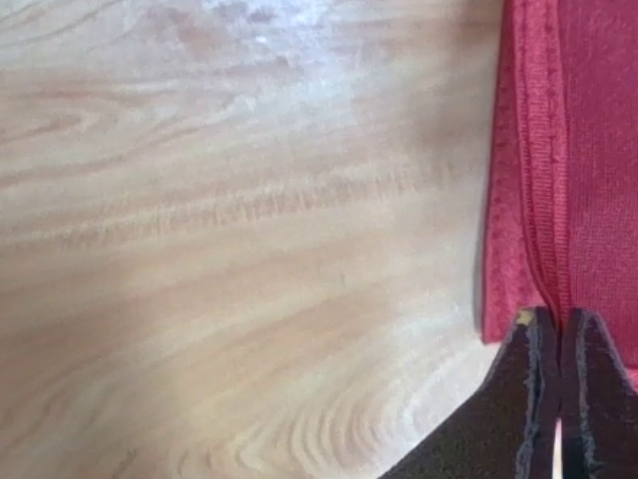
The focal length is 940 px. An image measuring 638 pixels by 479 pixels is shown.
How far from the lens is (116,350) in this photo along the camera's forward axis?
0.22 meters

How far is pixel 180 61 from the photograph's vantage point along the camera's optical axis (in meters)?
0.18

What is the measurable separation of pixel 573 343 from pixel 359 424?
10.9cm

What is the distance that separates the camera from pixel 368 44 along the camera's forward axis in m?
0.18

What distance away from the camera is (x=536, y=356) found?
11.7 centimetres

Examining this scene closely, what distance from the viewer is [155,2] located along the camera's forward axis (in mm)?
179

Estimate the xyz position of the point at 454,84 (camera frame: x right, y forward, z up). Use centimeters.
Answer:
(2.6, 18.0, 3.0)

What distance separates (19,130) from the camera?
0.638ft

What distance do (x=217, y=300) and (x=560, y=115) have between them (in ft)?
0.27

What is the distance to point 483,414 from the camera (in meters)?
0.10

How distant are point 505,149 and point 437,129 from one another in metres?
0.01

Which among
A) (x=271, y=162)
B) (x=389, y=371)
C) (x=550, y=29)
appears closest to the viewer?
(x=550, y=29)

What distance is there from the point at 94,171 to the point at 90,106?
0.044ft

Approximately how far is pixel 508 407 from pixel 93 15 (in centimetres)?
11.6

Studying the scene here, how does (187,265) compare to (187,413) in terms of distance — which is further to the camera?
(187,413)

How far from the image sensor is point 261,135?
0.19 m

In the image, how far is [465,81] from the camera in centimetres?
18.0

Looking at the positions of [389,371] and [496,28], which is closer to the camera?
[496,28]

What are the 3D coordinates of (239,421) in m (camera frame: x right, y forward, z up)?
(-0.017, 0.227, -0.041)

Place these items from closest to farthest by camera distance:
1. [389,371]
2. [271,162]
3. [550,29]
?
[550,29]
[271,162]
[389,371]

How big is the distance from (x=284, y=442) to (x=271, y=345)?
0.092ft

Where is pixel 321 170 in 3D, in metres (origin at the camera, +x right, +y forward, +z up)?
(0.001, 0.192, 0.014)

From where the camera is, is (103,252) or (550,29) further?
(103,252)
